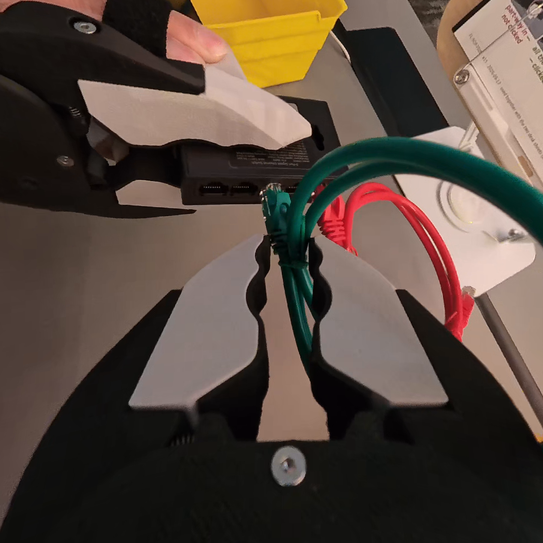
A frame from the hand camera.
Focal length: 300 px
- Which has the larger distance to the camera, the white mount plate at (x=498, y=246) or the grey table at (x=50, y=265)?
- The white mount plate
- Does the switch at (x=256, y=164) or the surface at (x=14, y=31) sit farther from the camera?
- The switch at (x=256, y=164)
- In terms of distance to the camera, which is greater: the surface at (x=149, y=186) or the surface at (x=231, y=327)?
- The surface at (x=149, y=186)
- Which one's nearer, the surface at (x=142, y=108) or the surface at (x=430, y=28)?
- The surface at (x=142, y=108)
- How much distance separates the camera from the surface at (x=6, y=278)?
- 27.3 cm
